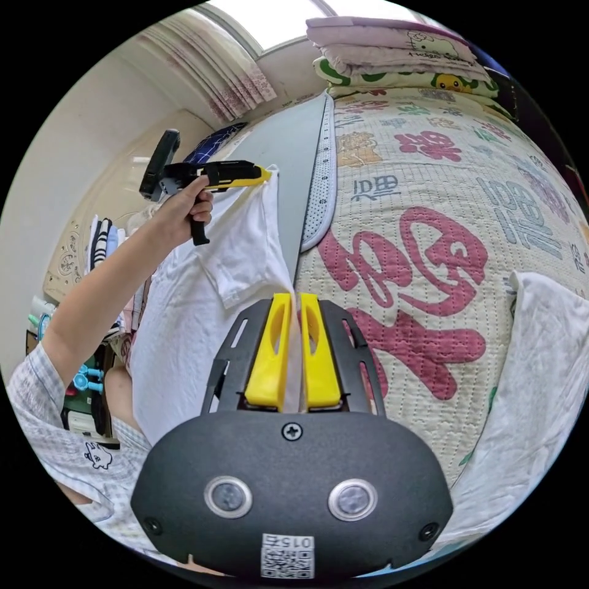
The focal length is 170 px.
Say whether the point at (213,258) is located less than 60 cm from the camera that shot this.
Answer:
Yes.
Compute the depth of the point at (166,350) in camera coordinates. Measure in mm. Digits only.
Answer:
305
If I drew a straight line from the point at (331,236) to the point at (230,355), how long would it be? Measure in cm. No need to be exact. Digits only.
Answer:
21
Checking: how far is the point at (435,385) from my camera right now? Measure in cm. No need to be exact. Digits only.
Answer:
12
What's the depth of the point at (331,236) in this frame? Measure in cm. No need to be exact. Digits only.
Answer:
23
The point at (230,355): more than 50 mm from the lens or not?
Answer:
Yes.
